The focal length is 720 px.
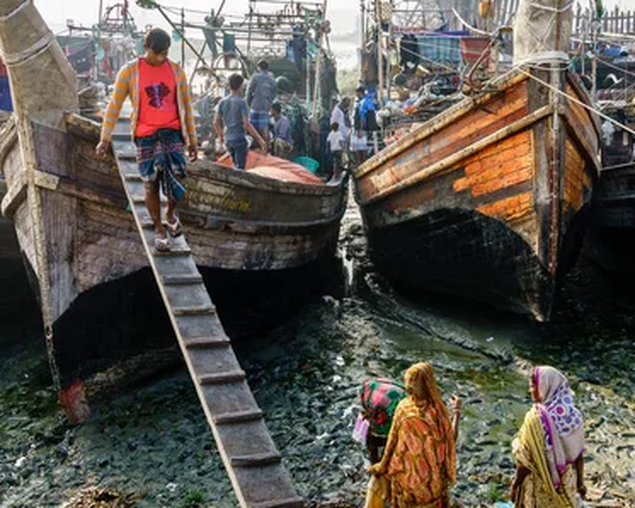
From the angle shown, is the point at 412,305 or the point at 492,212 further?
the point at 412,305

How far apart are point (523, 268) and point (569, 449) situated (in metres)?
4.36

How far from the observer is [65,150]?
6232mm

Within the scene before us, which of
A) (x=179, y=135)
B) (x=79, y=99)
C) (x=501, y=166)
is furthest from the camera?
(x=501, y=166)

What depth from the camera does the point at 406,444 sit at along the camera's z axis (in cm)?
397

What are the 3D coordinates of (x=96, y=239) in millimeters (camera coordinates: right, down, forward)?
(-1977, -135, 6515)

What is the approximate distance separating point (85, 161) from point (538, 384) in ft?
14.1

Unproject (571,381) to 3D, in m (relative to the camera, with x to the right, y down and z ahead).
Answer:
(2.52, 1.25, 7.23)

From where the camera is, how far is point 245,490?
392cm

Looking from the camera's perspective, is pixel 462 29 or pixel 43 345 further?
pixel 462 29

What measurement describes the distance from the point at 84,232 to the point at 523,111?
4498mm

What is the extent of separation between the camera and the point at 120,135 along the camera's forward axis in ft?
21.9

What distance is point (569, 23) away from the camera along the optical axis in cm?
718

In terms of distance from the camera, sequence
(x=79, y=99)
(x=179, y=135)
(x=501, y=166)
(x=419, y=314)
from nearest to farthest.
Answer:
(x=179, y=135)
(x=79, y=99)
(x=501, y=166)
(x=419, y=314)

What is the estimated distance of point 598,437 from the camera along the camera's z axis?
242 inches

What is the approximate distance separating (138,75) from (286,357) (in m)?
3.83

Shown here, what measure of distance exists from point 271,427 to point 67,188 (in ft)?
8.96

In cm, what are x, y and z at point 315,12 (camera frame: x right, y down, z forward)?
(-4, -505, 1484)

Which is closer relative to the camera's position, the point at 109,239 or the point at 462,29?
the point at 109,239

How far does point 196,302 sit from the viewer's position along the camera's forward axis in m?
5.19

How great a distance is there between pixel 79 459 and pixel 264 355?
2514mm

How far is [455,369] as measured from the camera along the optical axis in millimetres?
7735

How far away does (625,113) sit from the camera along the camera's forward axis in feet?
37.7
